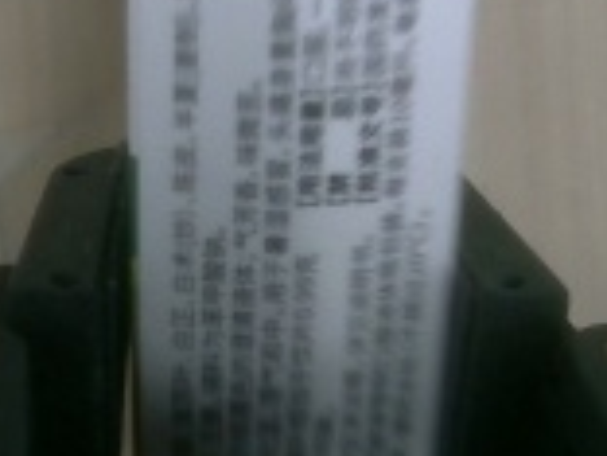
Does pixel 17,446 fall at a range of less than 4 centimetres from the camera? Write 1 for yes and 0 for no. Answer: 0
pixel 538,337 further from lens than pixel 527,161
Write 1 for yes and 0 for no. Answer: 0
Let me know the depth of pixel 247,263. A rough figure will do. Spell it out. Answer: Seven centimetres.
